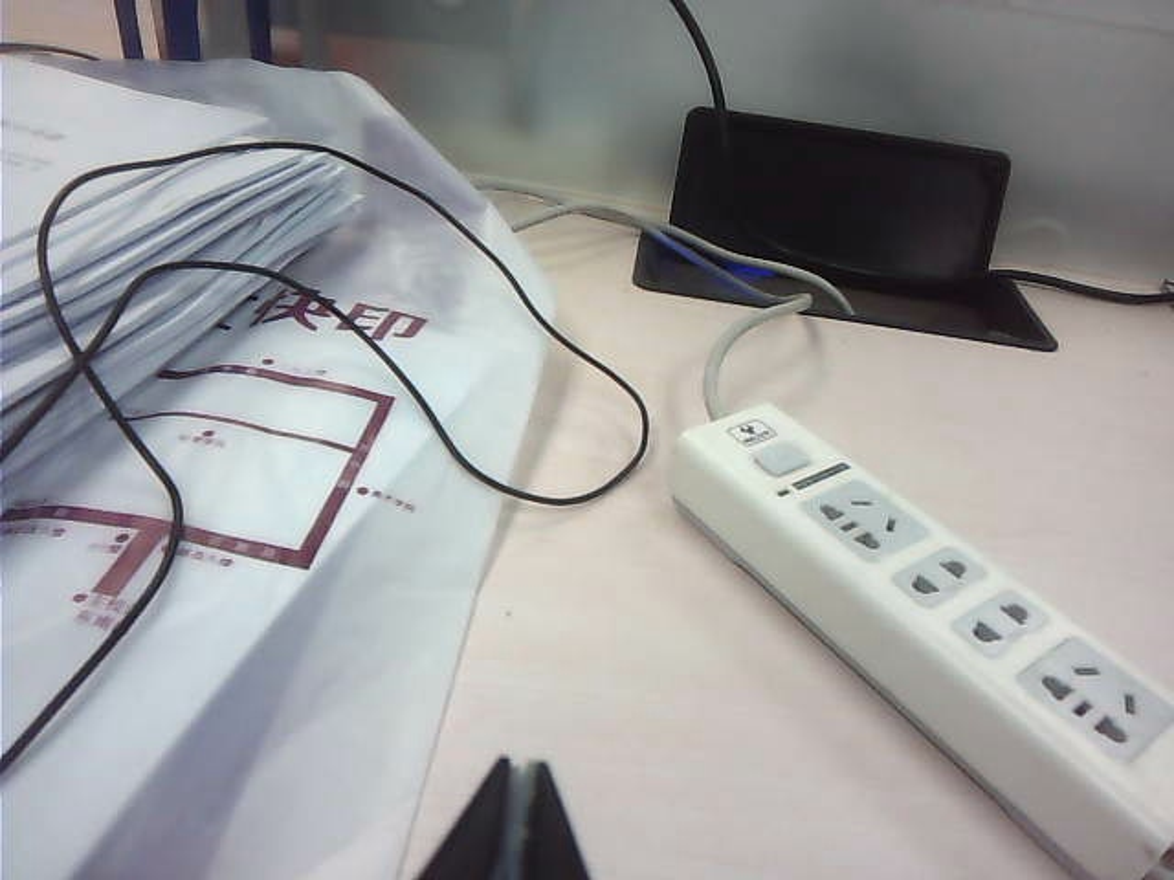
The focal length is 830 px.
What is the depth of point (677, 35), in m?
0.566
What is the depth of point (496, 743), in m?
0.244
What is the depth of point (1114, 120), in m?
0.567
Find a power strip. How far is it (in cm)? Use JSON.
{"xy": [1037, 710], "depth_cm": 23.4}
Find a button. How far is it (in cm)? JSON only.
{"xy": [776, 459], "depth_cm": 31.9}
